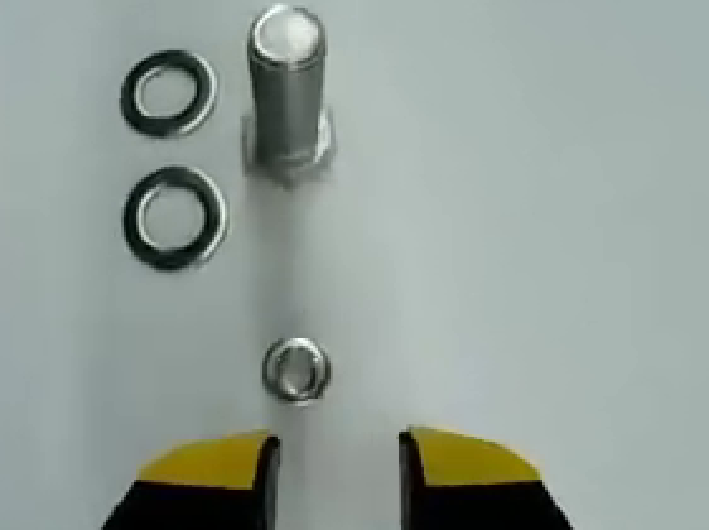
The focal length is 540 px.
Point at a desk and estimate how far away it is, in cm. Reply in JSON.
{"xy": [682, 97], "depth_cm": 20.2}
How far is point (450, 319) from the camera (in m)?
0.17
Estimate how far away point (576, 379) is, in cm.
16.3
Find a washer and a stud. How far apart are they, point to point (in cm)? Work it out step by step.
Washer: at (296, 369), depth: about 16.3 cm
Stud: at (286, 84), depth: about 12.7 cm
Offset across the image: about 8.1 cm
Depth offset = 16.3 - 12.7 = 3.6 cm
Total distance = sqrt(offset across the image^2 + depth offset^2) = sqrt(8.1^2 + 3.6^2) = 8.9 cm
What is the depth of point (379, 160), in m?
0.18
